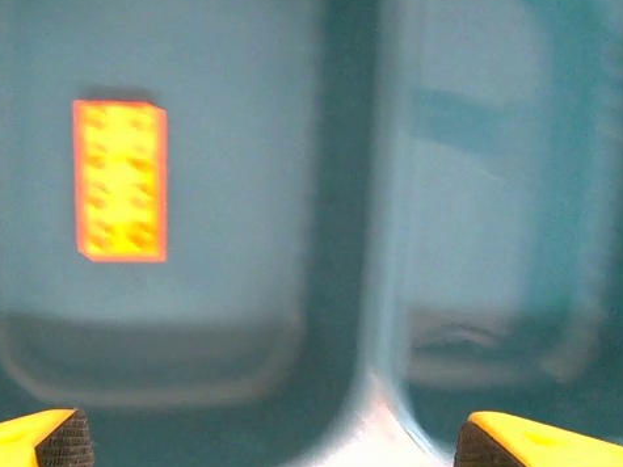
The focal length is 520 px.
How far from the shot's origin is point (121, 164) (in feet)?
0.676

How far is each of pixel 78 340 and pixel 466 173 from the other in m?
0.200

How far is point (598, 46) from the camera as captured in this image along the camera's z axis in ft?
0.906

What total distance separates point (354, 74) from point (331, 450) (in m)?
0.146

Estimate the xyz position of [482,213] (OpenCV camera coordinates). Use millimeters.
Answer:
(85, -10, 268)

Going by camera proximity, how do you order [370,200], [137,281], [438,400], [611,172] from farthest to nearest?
1. [611,172]
2. [438,400]
3. [137,281]
4. [370,200]

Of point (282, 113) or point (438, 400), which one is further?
point (438, 400)

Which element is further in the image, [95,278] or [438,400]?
[438,400]

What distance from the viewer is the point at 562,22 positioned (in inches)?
10.59

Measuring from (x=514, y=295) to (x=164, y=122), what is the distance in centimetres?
19.6

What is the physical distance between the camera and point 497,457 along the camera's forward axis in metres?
0.080

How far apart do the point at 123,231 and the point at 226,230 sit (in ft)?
0.149

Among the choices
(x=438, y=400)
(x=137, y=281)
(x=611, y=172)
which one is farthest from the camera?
(x=611, y=172)

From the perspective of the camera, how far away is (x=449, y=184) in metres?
0.261

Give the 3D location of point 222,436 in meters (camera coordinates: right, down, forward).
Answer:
(-0.037, 0.083, 0.207)

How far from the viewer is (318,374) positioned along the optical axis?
0.724 ft

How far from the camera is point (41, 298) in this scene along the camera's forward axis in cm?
21.2

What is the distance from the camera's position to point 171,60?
0.218 metres

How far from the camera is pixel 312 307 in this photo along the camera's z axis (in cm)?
24.0

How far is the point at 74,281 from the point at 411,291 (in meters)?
0.159

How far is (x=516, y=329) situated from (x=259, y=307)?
0.139 meters

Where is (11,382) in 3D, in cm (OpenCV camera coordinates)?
(-12.5, 6.2, 20.3)
